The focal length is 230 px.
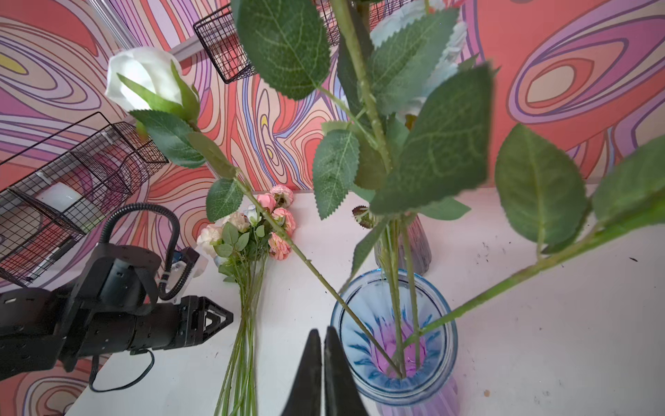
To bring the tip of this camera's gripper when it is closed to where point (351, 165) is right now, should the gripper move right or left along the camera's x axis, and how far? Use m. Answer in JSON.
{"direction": "right", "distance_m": 0.018}

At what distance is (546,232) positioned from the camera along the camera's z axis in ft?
0.346

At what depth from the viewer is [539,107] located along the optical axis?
428 mm

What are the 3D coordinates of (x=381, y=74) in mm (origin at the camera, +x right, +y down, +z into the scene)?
(30, -60, 111)

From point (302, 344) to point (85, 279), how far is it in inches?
13.01

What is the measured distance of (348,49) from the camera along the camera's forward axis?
0.104 metres

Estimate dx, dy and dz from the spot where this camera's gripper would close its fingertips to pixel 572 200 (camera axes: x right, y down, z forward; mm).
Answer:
(107, -53, 2)

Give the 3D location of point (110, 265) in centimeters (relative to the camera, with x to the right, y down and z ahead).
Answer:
(-23.8, 6.2, 26.7)

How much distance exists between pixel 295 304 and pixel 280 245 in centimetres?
14.0

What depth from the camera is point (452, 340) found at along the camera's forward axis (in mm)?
171

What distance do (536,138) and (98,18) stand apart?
3.174 ft

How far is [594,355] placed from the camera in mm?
289

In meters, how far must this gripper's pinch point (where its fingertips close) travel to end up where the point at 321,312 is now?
0.394

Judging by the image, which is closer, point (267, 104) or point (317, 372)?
point (317, 372)

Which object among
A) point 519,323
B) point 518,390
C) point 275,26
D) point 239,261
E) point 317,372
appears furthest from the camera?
point 239,261

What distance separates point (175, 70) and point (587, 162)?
69.2 centimetres

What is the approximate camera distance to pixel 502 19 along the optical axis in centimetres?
37.7

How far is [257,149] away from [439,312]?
28.44 inches

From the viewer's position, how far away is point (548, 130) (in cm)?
44.3

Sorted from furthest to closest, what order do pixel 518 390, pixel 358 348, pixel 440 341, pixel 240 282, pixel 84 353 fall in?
pixel 240 282 → pixel 518 390 → pixel 84 353 → pixel 358 348 → pixel 440 341

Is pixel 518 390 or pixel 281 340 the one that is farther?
pixel 281 340

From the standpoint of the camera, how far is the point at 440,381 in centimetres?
15.6

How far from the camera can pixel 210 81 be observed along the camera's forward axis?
0.678 metres

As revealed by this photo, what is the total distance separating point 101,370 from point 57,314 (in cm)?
45.7

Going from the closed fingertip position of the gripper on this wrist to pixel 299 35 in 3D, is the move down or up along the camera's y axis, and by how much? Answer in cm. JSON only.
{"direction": "up", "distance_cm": 12.0}

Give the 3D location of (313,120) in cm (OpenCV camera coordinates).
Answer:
(-1.4, -22.2, 63.5)

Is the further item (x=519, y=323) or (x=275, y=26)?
(x=519, y=323)
